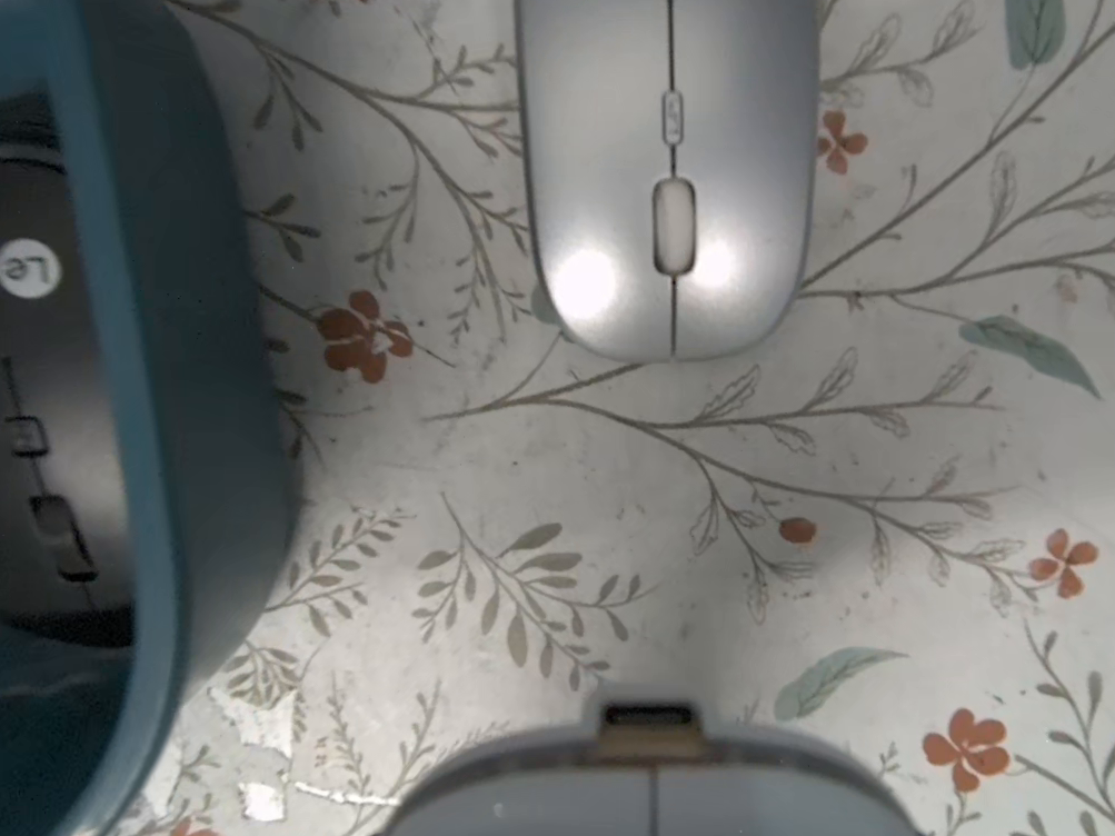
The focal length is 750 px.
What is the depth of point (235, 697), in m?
0.169
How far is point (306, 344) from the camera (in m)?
0.162
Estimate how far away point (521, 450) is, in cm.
16.6
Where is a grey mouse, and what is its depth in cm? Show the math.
Position in the image: (668, 30)
Endpoints: (521, 78), (817, 72)
Apparent size = √((817 - 521)² + (78 - 72)²) = 296 px
True size ≈ 5.5 cm
Depth = focal length × true size / apparent size = 750 × 5.5 / 296 = 13.9 cm
